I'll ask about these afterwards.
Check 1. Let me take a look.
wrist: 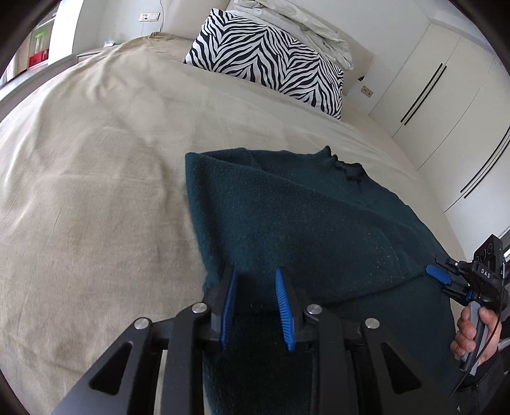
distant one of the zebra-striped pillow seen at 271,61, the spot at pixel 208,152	The zebra-striped pillow seen at 271,61
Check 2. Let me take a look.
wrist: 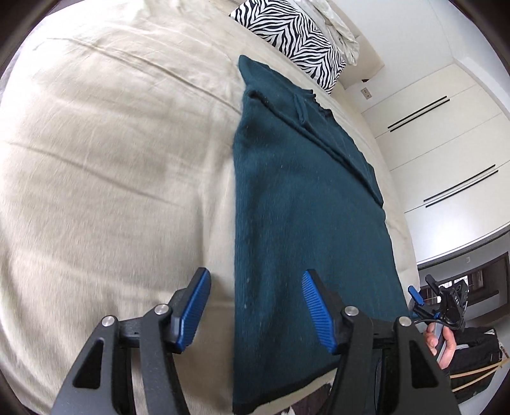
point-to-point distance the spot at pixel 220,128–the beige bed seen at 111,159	109 mm
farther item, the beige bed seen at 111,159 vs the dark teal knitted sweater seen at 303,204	The dark teal knitted sweater
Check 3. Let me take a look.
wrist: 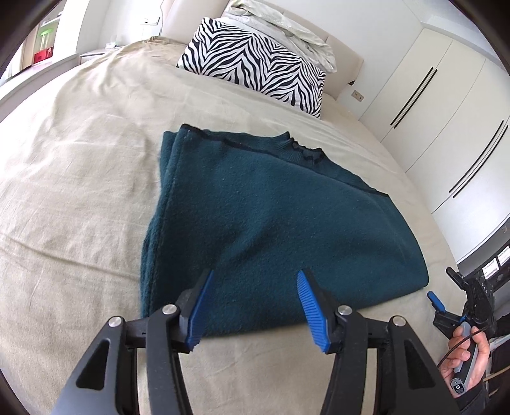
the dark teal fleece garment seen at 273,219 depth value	207 mm
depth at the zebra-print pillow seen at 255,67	529 mm
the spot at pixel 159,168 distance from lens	196 mm
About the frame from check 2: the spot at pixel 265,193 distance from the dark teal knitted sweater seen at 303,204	55 mm
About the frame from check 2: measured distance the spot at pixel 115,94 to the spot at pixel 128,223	109 mm
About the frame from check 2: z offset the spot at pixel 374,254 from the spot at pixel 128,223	202 mm
